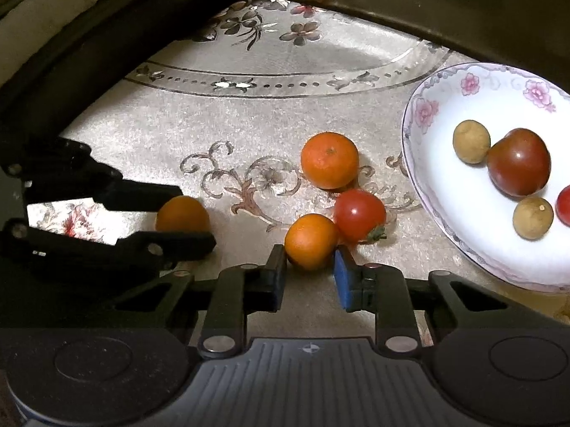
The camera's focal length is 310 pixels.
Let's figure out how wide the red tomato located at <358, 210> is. 2.8 centimetres.
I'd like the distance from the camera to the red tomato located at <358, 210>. 16.2 centimetres.
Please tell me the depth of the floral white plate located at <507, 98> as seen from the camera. 21.0 centimetres.
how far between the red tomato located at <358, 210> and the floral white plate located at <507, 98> 16.4 centimetres.
